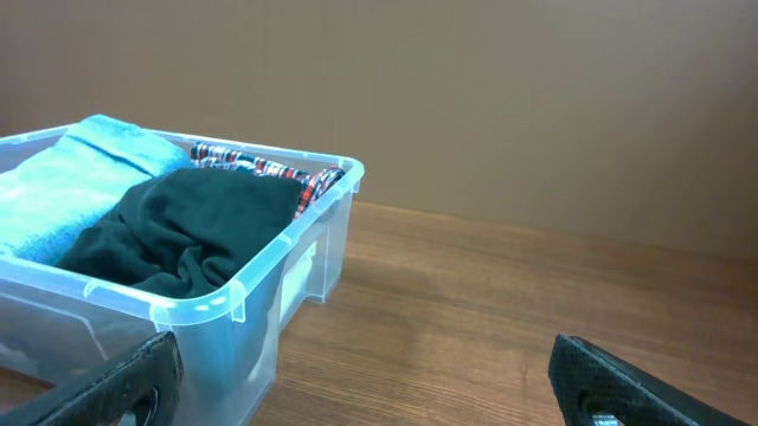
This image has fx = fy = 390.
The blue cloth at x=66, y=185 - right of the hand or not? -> no
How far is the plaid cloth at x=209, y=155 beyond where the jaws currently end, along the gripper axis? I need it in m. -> roughly 0.347 m
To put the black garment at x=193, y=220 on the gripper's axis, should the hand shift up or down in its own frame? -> down
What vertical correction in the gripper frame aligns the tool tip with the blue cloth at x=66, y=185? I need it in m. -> 0.055 m down
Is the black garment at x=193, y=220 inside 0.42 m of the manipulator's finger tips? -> yes
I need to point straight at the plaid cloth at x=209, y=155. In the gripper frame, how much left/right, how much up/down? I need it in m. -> 0.191 m left, then 0.051 m down
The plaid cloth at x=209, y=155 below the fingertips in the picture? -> no
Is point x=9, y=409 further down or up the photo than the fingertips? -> down
